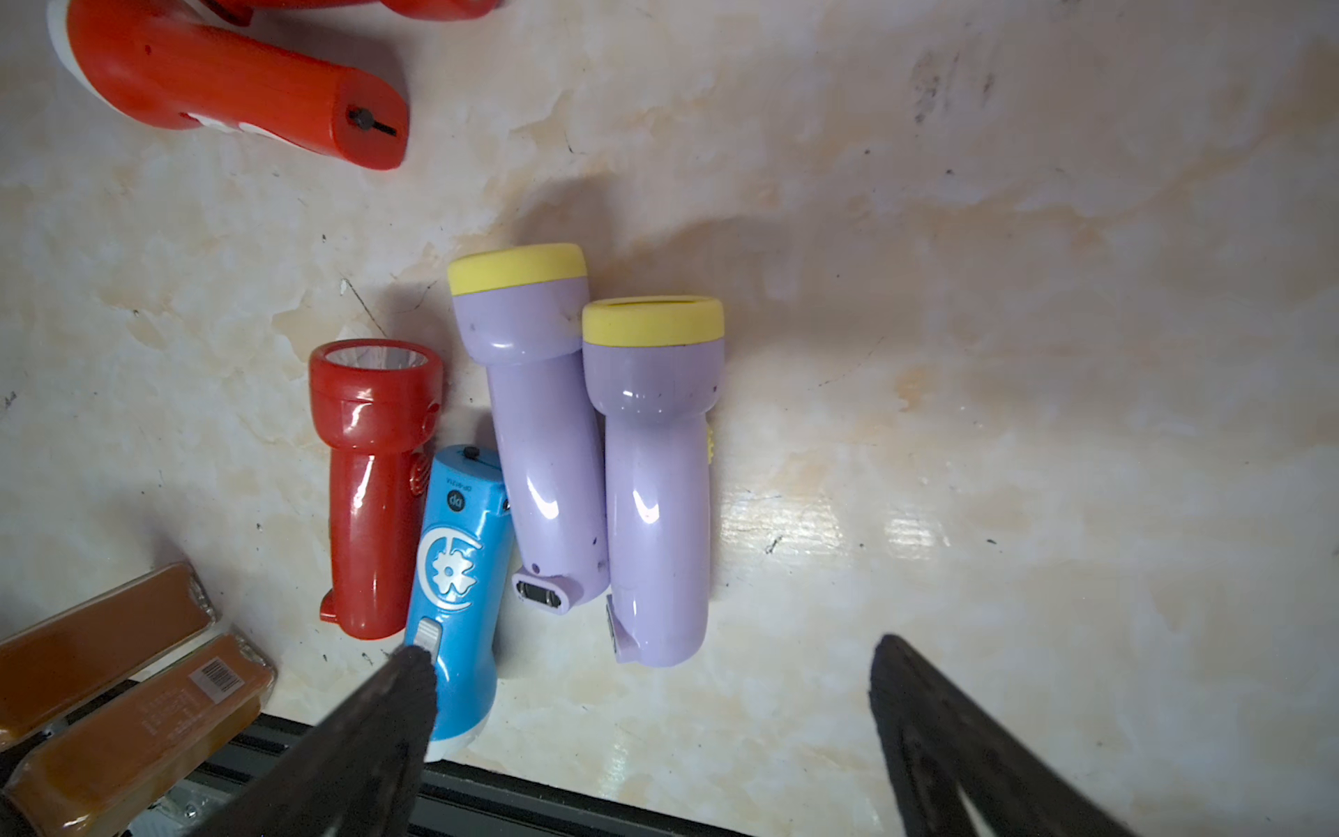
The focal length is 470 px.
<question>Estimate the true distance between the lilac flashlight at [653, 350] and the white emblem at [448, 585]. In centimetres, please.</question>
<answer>12.4 centimetres.</answer>
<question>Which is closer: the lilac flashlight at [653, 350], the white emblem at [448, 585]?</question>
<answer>The lilac flashlight.</answer>
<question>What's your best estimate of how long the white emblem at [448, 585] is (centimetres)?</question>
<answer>3.2 centimetres.</answer>
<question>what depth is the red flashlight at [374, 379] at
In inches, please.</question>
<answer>6.6 inches.</answer>
